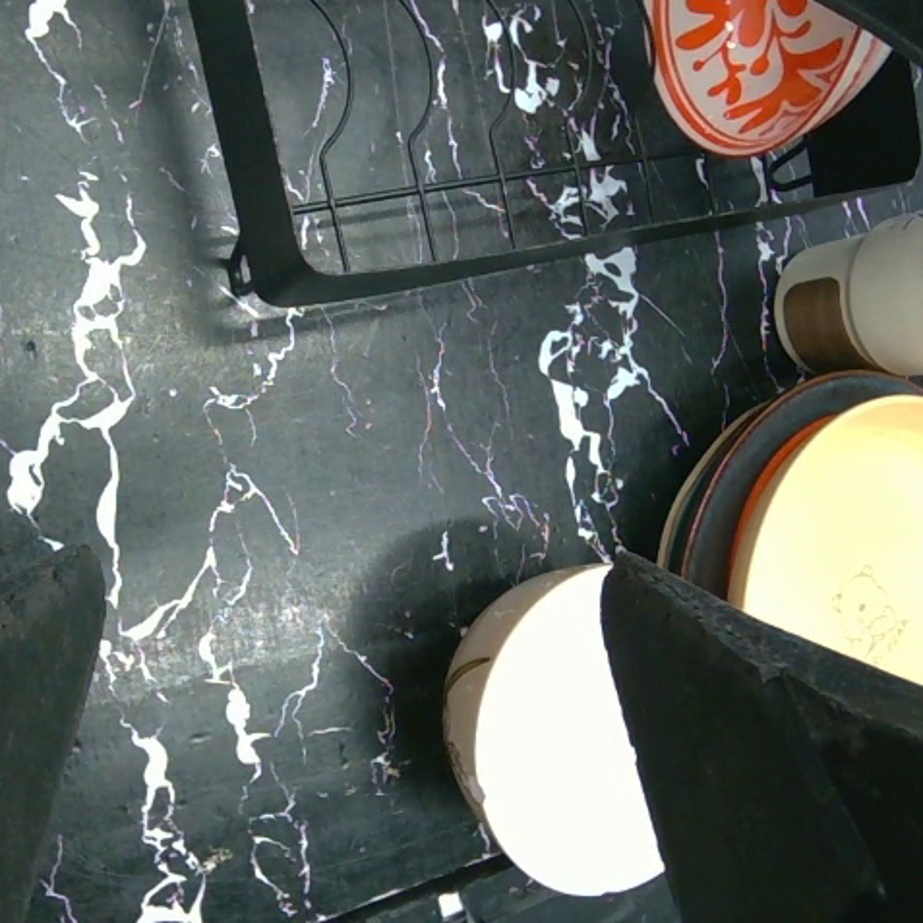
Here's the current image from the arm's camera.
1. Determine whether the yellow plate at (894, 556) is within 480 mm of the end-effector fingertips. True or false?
True.
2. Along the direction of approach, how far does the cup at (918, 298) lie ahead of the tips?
18.5 cm.
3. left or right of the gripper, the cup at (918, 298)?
Right.
